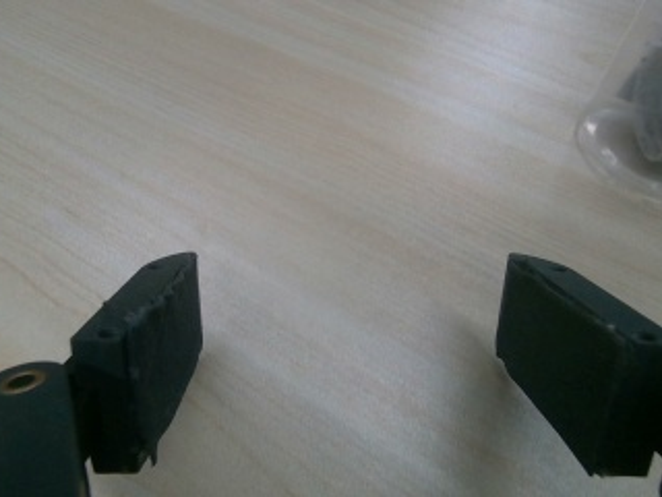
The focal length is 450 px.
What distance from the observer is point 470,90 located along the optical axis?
16.3cm

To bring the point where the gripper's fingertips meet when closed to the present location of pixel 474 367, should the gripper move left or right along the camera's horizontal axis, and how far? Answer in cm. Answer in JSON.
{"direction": "right", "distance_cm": 3.2}

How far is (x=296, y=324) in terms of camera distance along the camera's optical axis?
113mm

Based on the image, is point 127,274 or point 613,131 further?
point 613,131

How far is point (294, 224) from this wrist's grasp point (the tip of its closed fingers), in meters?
0.024

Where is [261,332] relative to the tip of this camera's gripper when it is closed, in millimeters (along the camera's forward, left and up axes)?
(-2, 20, -14)

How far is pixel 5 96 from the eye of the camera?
149 mm

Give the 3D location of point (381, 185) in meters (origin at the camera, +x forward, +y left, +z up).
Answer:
(0.138, -0.015, 0.019)

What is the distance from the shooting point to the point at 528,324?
0.273 feet

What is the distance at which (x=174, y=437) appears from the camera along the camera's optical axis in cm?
9.7

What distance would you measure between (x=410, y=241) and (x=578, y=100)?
90 mm

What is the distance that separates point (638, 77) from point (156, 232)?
0.152 meters

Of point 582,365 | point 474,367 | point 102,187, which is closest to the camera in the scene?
point 582,365

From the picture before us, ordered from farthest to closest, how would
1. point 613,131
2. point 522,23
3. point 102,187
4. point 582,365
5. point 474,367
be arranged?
point 522,23
point 613,131
point 102,187
point 474,367
point 582,365

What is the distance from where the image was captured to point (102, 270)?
0.383 feet

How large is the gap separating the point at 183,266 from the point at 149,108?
9.0 centimetres

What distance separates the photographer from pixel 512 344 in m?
0.088

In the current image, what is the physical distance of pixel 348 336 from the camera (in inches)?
4.42

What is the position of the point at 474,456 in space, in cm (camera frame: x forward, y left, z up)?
(10.0, -3.1, -4.6)

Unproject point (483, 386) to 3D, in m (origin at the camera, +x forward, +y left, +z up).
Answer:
(0.108, -0.036, -0.033)

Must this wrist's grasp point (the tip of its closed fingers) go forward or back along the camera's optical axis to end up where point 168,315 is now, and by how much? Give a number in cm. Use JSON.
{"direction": "back", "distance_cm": 4.0}

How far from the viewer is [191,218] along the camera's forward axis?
0.127m

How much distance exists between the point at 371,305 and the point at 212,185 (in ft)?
0.195

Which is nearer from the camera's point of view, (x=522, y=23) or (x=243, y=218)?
(x=243, y=218)

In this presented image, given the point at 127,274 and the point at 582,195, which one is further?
the point at 582,195

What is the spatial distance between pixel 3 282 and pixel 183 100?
80 millimetres

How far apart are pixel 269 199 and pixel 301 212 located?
1.0 centimetres
